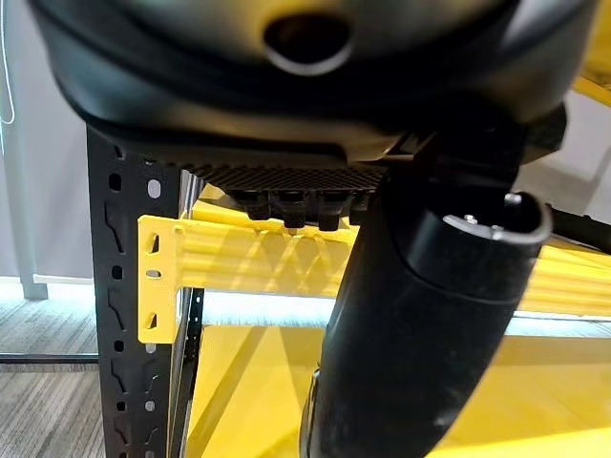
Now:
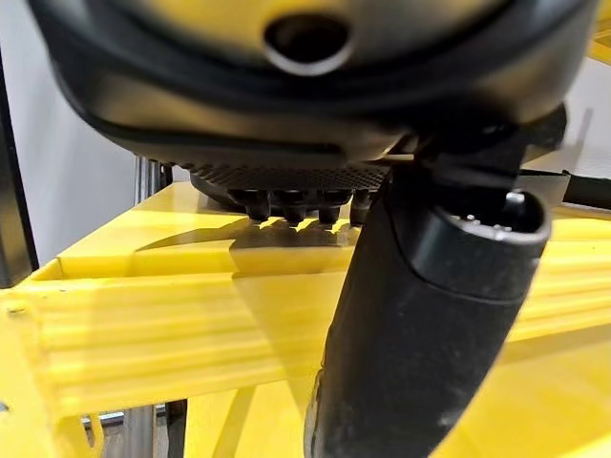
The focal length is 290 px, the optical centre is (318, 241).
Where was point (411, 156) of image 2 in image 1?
on the gripper
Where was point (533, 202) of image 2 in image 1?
on the gripper
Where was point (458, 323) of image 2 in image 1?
on the gripper
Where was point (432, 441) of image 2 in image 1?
on the gripper
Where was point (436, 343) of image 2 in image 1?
on the gripper
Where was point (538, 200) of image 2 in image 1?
on the gripper
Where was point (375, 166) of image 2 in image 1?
on the gripper
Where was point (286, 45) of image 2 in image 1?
on the gripper
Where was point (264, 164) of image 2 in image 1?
on the gripper
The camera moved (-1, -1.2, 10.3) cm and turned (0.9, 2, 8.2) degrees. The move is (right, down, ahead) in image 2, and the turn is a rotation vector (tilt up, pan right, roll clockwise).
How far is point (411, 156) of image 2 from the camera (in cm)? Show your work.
Same point in image 1: it moves with the camera, so can't triangulate
Depth by eye ≈ 6.2 cm
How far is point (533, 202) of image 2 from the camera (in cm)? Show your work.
Same point in image 1: it moves with the camera, so can't triangulate
Depth by eye ≈ 5.7 cm
